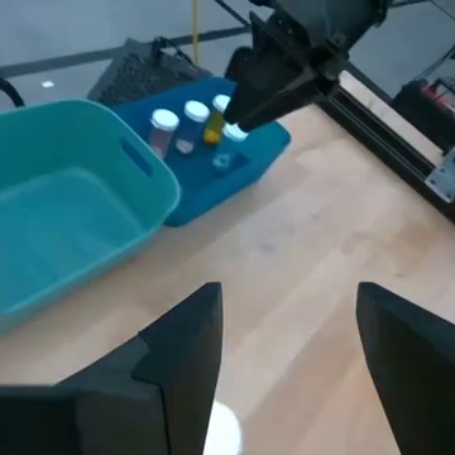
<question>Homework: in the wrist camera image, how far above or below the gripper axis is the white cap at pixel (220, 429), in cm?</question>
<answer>down by 20.4</answer>
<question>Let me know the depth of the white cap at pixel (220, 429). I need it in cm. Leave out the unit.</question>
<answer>32.5</answer>
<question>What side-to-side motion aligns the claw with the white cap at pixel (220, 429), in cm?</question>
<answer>left by 3.8</answer>
